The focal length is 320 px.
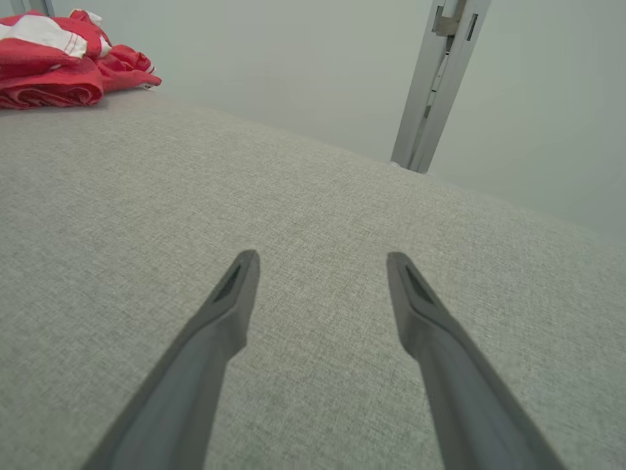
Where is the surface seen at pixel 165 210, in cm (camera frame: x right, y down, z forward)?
(-10.1, -1.7, 21.9)

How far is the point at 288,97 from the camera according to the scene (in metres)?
0.664

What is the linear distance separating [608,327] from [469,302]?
0.282ft

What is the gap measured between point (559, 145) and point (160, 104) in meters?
0.592

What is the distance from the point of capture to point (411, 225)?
0.786 feet

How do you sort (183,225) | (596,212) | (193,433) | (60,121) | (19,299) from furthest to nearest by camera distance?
(596,212) > (60,121) > (183,225) > (19,299) > (193,433)

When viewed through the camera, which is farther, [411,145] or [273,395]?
[411,145]

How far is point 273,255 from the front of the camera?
0.196 m

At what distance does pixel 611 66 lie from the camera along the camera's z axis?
0.424 meters

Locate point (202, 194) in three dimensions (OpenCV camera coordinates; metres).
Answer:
(-0.082, -0.030, 0.239)

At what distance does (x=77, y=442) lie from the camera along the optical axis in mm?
116

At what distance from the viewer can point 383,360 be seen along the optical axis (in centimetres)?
15.1

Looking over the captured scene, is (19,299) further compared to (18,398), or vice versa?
(19,299)

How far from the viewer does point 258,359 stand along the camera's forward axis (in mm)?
145

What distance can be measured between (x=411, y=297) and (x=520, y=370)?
11.4 cm

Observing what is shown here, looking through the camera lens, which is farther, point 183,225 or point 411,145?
point 411,145

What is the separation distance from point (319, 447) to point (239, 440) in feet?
0.100

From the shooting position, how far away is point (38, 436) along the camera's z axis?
0.116 meters

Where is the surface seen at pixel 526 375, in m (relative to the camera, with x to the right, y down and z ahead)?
(0.103, 0.068, 0.154)

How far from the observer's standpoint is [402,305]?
0.289 ft

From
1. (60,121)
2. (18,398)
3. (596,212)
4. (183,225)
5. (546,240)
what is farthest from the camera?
(596,212)

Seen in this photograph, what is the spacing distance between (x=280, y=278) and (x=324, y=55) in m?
0.541

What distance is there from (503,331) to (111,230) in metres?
0.237
